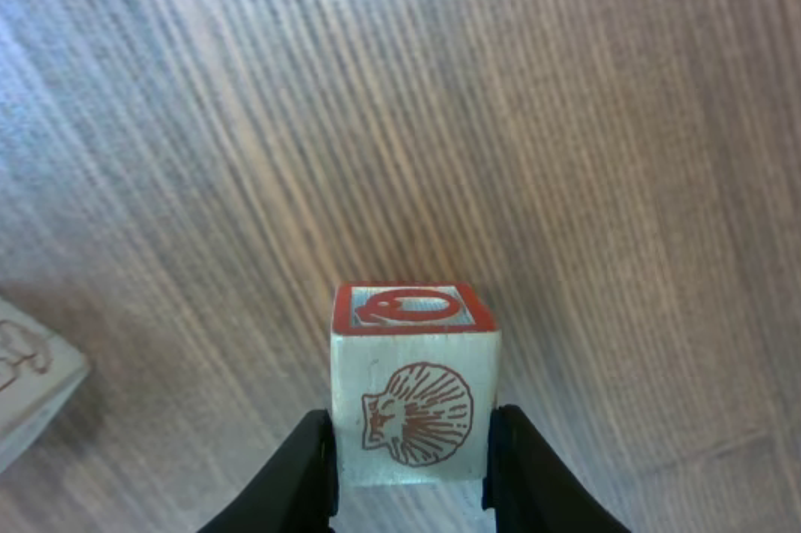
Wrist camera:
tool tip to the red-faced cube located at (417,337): 2.3 centimeters
